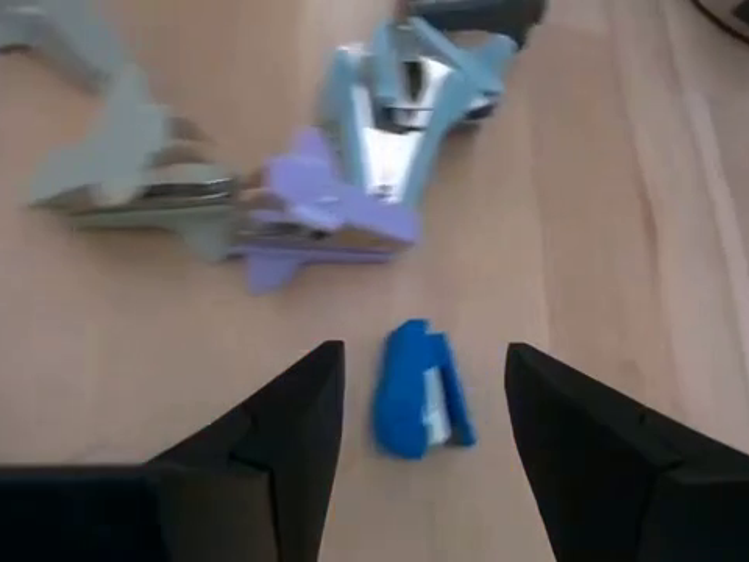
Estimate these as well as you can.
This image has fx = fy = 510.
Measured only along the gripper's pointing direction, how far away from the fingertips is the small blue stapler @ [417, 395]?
2.6 centimeters
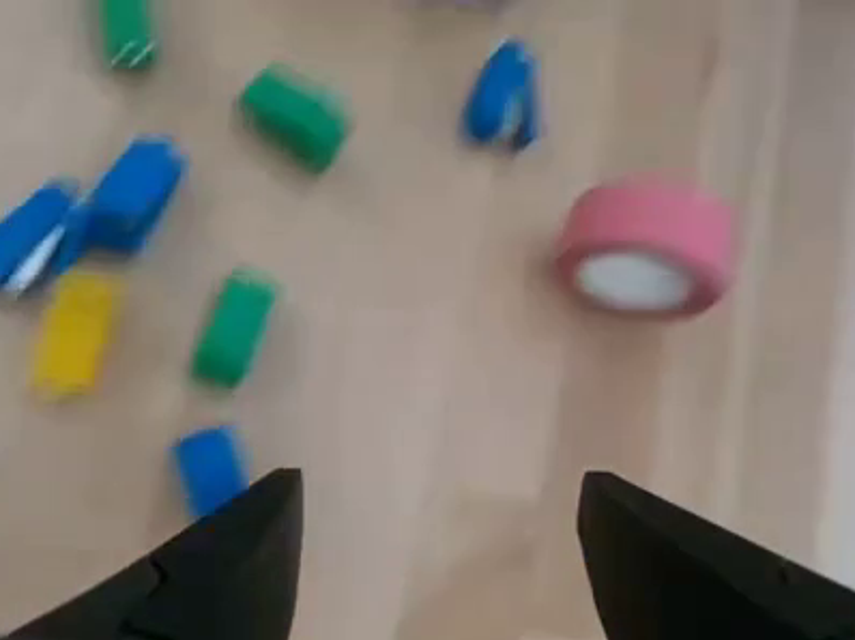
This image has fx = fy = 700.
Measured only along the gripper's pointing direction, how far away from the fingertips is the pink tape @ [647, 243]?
13.8 centimeters
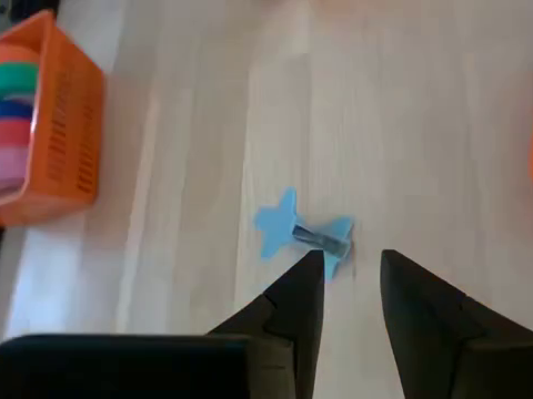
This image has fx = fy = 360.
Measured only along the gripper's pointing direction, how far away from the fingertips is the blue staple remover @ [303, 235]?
9.5 centimeters
